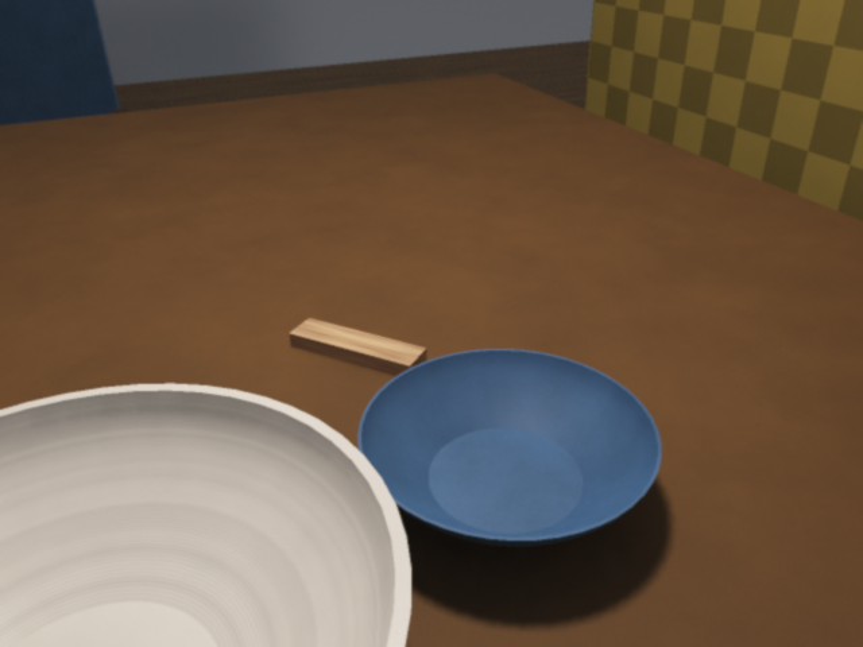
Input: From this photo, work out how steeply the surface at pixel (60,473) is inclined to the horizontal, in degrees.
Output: 44
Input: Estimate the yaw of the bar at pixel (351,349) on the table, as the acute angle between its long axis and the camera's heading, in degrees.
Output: 62
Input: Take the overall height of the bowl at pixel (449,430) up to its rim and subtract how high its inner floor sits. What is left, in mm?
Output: 24
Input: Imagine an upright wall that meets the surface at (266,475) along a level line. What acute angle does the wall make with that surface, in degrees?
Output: 43
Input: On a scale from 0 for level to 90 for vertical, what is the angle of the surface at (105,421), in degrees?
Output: 64
